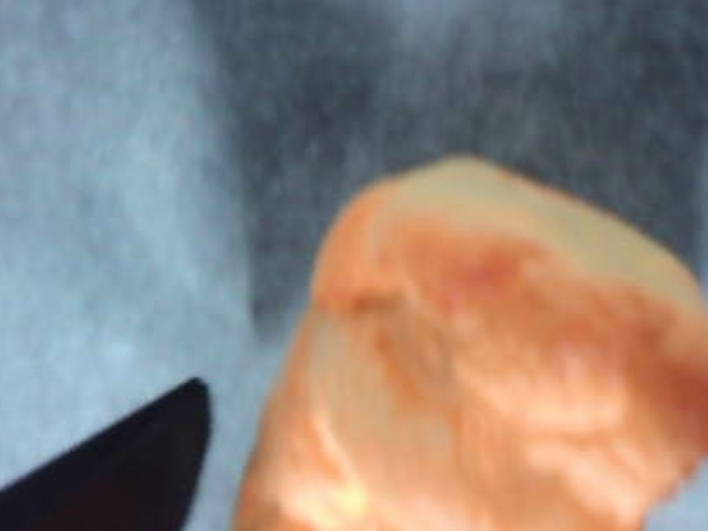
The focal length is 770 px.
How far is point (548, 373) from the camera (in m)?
0.08
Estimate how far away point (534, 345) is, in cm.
8.5
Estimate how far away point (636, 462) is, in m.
0.09
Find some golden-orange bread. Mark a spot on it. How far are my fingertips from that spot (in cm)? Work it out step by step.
Where the fingertips would meet: pixel (462, 401), depth: about 12.3 cm
Golden-orange bread: pixel (509, 376), depth: about 8.5 cm
Ahead = object depth - fingertip depth = 8.5 - 12.3 = -3.8 cm
Right of the fingertips: about 0.5 cm
Down from the fingertips: about -1.2 cm
Distance = sqrt(ahead^2 + right^2 + down^2) = sqrt((-3.8)^2 + 0.5^2 + (-1.2)^2) = 4.0 cm
